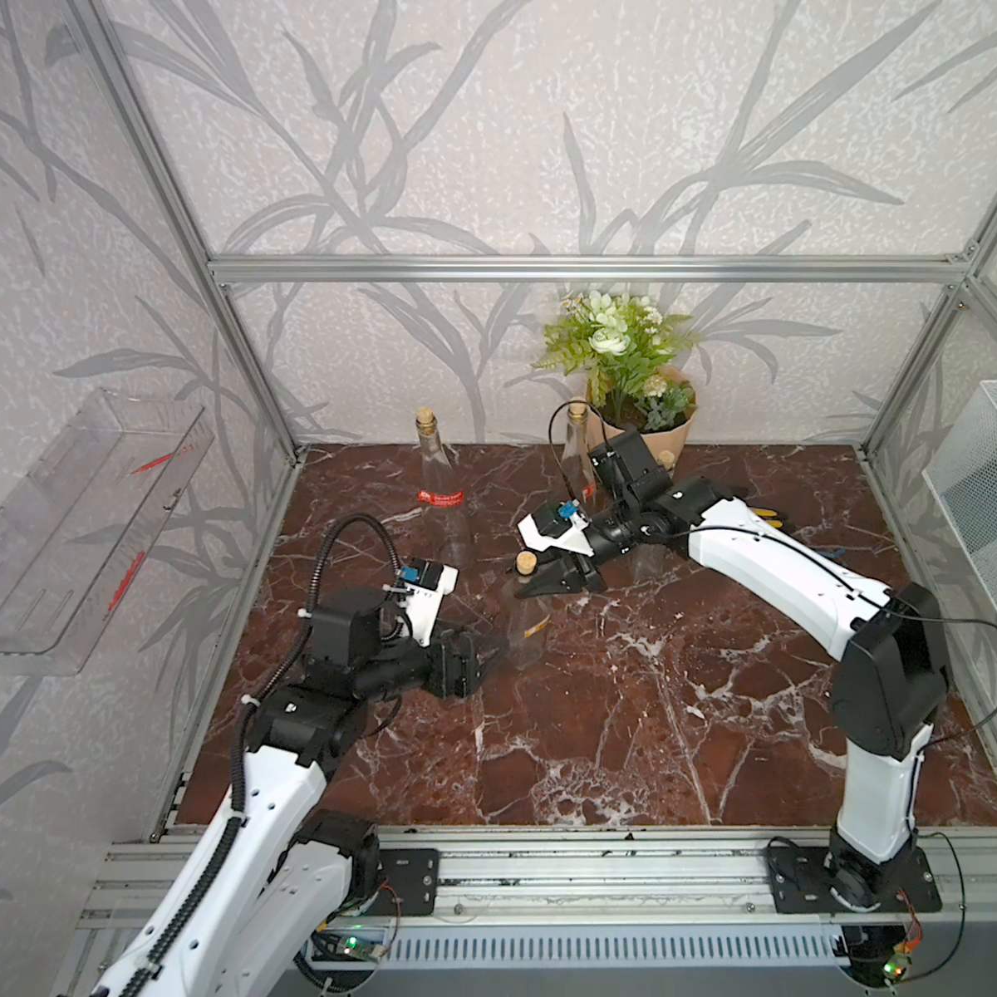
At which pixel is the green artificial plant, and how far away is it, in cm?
(627, 348), 96.0 cm
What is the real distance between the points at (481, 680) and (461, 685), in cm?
2.5
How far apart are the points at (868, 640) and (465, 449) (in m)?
0.889
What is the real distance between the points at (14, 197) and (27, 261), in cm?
6.4
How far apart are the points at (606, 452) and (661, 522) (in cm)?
10.6
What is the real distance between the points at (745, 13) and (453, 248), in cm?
48.6
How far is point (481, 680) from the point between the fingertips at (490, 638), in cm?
8.0
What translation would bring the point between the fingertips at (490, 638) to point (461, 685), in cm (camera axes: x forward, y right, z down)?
-9.0, -2.2, 3.1
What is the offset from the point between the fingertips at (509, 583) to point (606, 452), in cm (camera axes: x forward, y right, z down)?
-5.2, 11.1, -15.3
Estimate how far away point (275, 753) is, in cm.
51.3
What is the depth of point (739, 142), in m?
0.849
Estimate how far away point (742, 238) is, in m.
0.954
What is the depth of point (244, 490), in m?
1.117
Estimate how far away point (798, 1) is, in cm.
72.9
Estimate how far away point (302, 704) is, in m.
0.546
